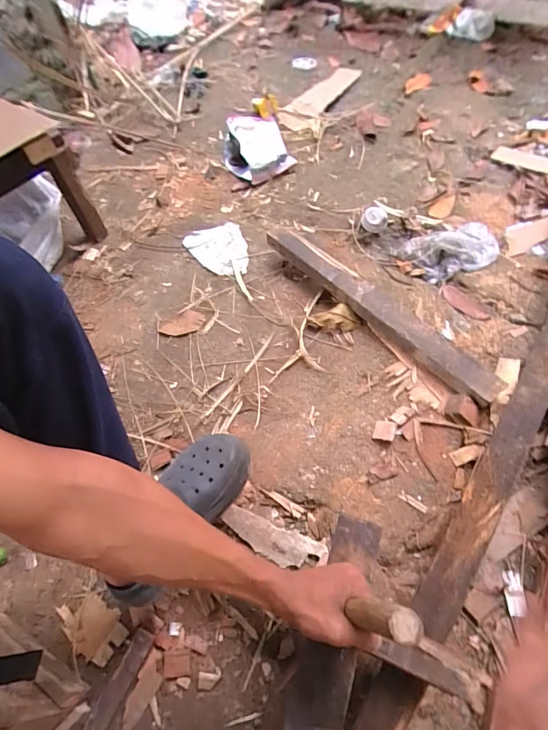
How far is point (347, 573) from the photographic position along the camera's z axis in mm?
429

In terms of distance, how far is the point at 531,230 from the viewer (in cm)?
106.9

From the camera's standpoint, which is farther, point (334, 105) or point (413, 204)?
point (334, 105)

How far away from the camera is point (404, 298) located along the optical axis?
0.97 m

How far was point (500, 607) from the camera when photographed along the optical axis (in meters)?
0.62

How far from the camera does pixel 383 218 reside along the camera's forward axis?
1088 mm

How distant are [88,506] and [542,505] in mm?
734

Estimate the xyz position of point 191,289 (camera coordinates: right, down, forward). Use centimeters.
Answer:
(-21.3, -19.4, 105.2)

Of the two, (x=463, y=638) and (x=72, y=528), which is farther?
(x=463, y=638)

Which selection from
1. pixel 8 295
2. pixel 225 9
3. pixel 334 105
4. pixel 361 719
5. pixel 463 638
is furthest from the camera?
pixel 225 9

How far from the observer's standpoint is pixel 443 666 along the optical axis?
19.17 inches

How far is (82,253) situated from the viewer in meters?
1.11

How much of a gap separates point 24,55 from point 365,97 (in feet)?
4.09

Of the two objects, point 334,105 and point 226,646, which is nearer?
point 226,646

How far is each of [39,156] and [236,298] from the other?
0.54 metres

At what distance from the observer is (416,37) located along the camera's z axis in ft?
5.70

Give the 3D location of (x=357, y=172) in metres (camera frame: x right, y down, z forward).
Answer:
(0.265, -0.610, 1.289)

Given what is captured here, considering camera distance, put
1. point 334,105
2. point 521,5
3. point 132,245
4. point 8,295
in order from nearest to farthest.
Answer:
point 8,295 < point 132,245 < point 334,105 < point 521,5

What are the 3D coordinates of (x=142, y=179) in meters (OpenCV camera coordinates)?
(-0.432, -0.607, 1.333)

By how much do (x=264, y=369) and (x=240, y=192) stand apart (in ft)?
2.22

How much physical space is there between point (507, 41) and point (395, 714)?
242.8 cm

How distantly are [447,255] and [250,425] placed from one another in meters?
0.66

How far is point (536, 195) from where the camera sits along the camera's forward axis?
114.1 centimetres
